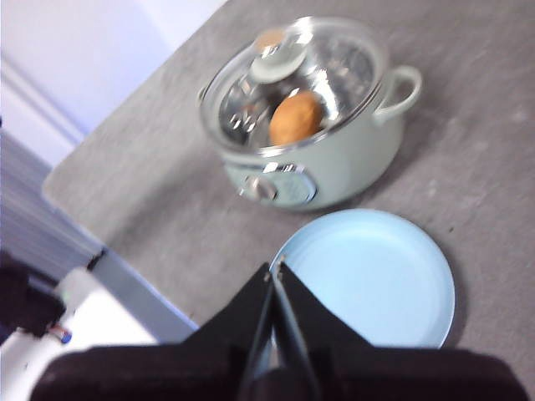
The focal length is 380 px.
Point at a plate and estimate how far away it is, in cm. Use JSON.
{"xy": [376, 271], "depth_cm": 42.3}
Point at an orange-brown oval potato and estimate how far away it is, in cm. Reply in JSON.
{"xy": [296, 119], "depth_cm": 46.9}
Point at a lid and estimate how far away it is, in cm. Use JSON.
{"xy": [331, 58], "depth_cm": 51.1}
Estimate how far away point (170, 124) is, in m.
0.751
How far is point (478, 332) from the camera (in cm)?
35.8
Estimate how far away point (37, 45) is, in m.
1.249
